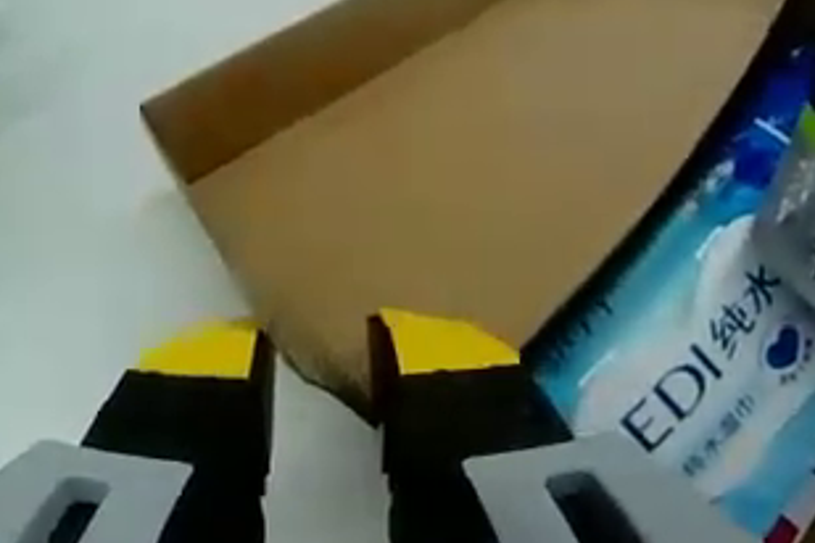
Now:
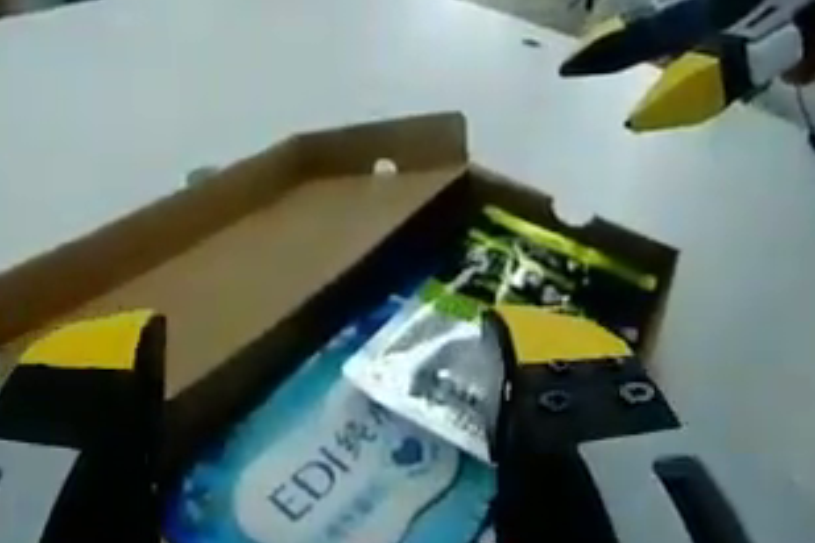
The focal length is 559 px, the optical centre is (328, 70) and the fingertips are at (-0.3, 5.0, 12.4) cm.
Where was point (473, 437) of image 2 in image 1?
out of view
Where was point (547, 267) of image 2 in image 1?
out of view
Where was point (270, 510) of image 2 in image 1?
[625, 437]
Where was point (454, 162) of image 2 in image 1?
out of view
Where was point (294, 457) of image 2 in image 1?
[659, 359]
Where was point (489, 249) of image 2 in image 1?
out of view
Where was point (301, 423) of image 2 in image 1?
[669, 307]
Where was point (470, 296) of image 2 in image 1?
out of view
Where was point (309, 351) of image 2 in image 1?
[678, 195]
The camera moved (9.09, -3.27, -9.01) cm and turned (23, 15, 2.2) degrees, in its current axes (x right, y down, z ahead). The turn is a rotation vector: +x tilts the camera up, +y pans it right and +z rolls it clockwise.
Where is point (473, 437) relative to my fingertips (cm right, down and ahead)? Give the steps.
Same point in image 1: out of view, so can't triangulate
Estimated depth ≈ 19.1 cm
Right of the camera ≈ 6.0 cm
Down from the camera ≈ 15.4 cm
From the fingertips = (right, down, depth) − fingertips = (6.0, 15.4, 19.1) − (-0.3, 5.0, 12.4) = (6.3, 10.4, 6.7) cm
Would closing now pinch that exact spot? no
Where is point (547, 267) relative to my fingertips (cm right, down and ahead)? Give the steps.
Same point in image 1: out of view, so can't triangulate
Estimated depth ≈ 29.2 cm
Right of the camera ≈ 12.7 cm
Down from the camera ≈ 11.5 cm
From the fingertips = (right, down, depth) − fingertips = (12.7, 11.5, 29.2) − (-0.3, 5.0, 12.4) = (13.0, 6.5, 16.8) cm
Would closing now pinch that exact spot? no
